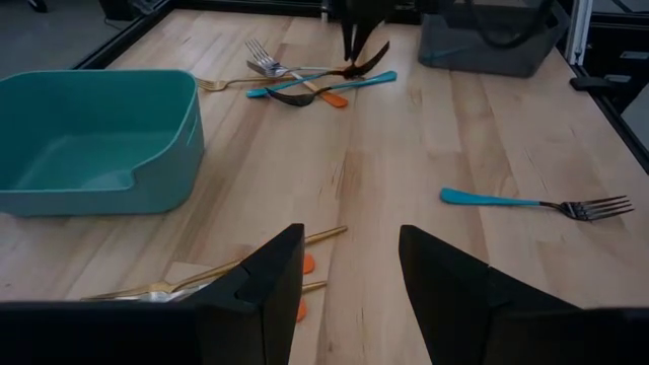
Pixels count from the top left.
- Viewing this photo on a small screen that starts at the top and scrolls down, which of the gold fork near (210, 85) or the gold utensil near (163, 287) comes into view last?
- the gold utensil
- Would `dist(the gold fork near (210, 85)) > dist(the gold utensil near (163, 287))` evaluate to true, with dist measured from the camera?
- yes
- Pulled directly away from the camera, would the gold fork near (210, 85) lead the way ahead of the gold utensil near (163, 287)?
- yes
